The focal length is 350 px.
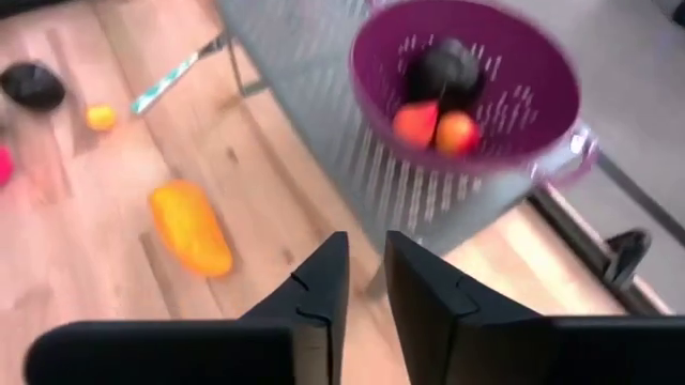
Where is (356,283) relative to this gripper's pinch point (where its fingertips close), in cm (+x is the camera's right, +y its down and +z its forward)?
(0.5, 7.7, 25.3)

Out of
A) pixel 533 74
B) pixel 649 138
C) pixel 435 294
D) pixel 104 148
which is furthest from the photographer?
pixel 649 138

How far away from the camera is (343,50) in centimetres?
32.3

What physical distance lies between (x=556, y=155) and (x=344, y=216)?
0.772ft

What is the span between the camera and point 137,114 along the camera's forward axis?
436 millimetres

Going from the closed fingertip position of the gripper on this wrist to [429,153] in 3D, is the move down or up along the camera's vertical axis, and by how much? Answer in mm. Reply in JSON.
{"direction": "up", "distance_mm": 40}

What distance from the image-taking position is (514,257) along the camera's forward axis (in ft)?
1.27

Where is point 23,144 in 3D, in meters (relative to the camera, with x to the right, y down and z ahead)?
(-0.375, -0.055, 0.407)

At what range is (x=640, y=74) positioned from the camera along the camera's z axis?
175.1 centimetres

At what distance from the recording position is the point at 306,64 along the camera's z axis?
1.025 feet

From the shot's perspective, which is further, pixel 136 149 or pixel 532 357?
pixel 136 149

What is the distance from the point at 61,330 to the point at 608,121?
203.6cm

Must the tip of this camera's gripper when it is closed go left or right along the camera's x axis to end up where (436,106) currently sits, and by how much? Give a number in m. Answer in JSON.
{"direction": "right", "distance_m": 0.056}

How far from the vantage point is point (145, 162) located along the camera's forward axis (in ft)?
1.34

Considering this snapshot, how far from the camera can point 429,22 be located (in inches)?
10.71

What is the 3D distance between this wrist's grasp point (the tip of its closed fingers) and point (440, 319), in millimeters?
46

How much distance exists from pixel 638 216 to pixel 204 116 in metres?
1.67

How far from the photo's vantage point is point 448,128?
0.819 ft

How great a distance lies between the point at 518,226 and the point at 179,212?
1.205 feet

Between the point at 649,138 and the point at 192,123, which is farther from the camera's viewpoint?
the point at 649,138

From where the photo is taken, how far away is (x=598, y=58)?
178.4 centimetres

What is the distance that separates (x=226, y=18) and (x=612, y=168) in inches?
67.42

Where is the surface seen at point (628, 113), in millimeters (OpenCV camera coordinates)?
(1354, -366, 1629)

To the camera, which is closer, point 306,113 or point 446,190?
point 446,190

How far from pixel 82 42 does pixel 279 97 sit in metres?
0.39

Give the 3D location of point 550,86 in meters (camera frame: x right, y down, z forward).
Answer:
(0.147, -0.074, 0.244)

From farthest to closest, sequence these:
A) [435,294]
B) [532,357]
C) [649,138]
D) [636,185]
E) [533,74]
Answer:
[649,138] → [636,185] → [533,74] → [435,294] → [532,357]
